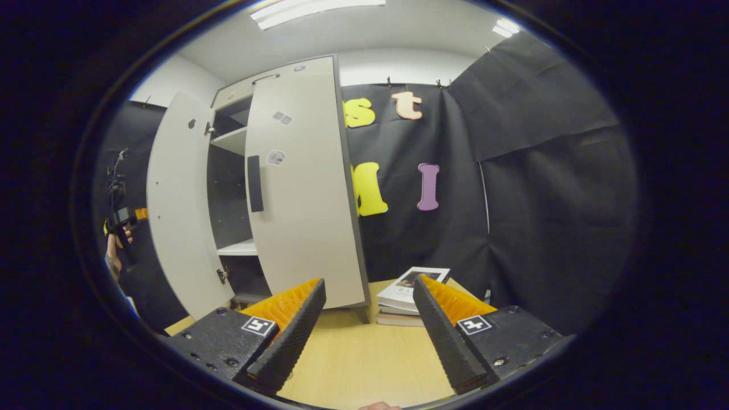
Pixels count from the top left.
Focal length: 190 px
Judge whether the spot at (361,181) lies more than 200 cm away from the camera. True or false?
False
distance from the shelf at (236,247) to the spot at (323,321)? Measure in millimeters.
About 435 mm, straight-line.
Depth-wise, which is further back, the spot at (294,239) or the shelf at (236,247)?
The farther one is the shelf at (236,247).
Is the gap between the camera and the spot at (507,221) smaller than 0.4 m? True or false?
False
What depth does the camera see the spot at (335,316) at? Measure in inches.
Roughly 22.4 in.
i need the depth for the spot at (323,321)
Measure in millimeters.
About 538 mm.
